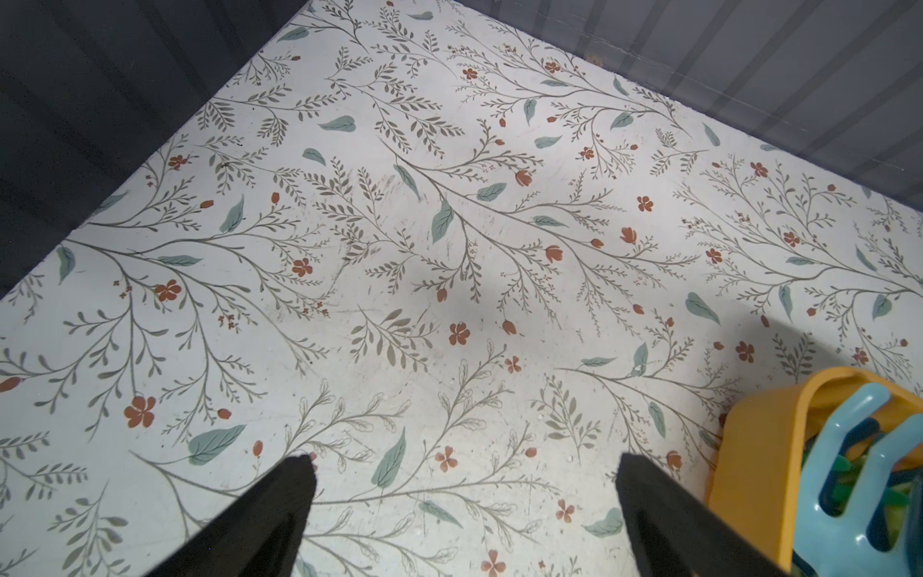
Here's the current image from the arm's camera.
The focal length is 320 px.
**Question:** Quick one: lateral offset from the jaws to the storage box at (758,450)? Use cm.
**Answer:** Right by 17.9cm

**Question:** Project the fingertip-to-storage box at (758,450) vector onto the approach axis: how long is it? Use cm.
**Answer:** Around 6.9cm

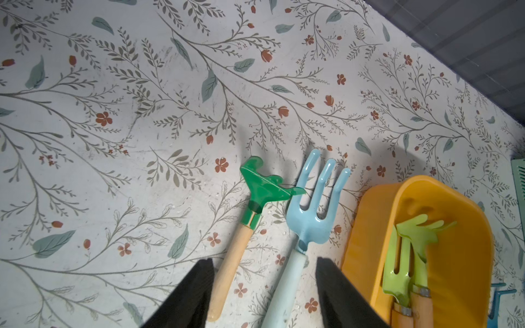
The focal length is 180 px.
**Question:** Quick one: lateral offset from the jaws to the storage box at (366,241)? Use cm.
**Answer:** Right by 12.3cm

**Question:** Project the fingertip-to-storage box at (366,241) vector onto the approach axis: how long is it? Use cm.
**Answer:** Around 9.2cm

